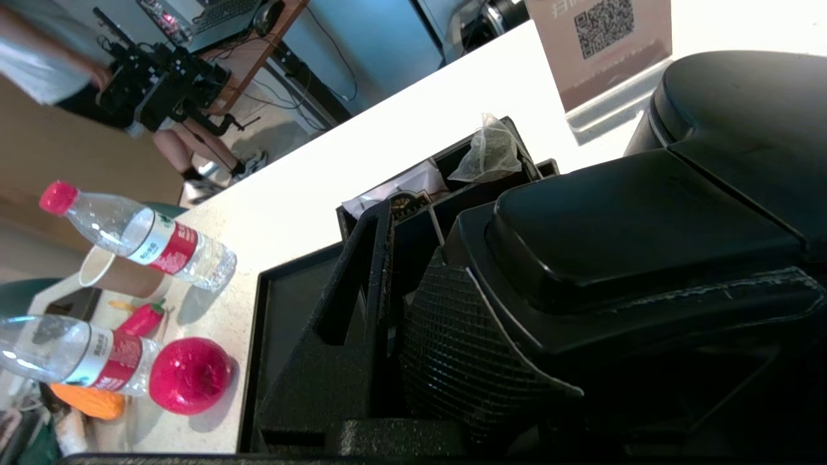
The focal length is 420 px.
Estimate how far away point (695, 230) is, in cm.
7.2
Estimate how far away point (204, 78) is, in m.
1.01
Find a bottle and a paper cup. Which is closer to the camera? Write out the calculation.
Bottle: at (119, 223), depth ≈ 45.5 cm
Paper cup: at (110, 273), depth ≈ 55.9 cm
Depths: 45.5 < 55.9
Closer to the camera: bottle
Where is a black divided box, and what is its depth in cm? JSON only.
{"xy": [291, 283], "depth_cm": 49.6}
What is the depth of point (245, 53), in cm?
106.7
